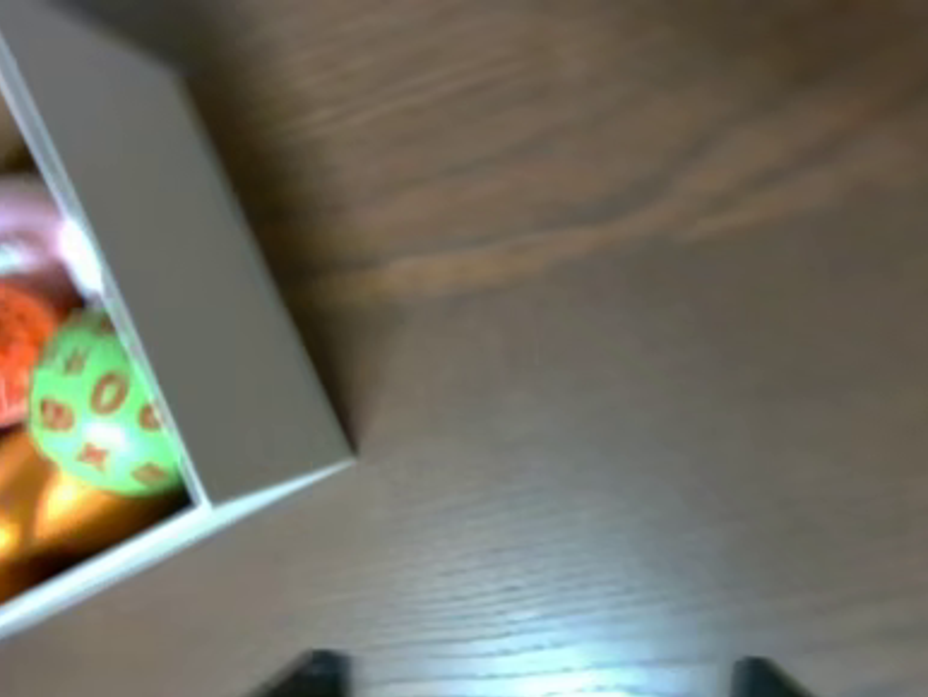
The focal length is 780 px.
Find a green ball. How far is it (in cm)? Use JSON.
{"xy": [97, 421], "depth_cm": 25.5}
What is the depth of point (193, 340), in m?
0.259
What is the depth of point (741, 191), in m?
0.287
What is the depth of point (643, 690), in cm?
31.1
